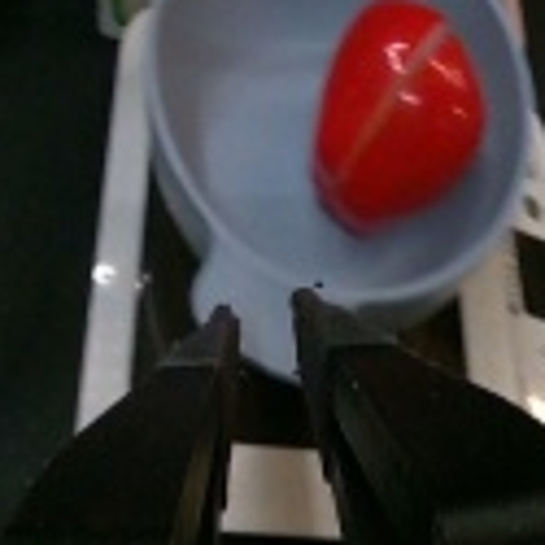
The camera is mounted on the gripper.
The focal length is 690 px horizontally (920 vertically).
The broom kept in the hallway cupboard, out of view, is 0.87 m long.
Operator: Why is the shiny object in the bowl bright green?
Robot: It's actually red
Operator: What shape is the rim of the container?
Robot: Rounded, with curved sides
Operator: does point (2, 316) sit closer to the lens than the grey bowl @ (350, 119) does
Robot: no
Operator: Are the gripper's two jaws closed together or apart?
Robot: Slightly apart
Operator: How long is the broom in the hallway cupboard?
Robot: The broom is 0.87 m long.
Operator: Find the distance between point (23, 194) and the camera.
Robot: roughly 270mm
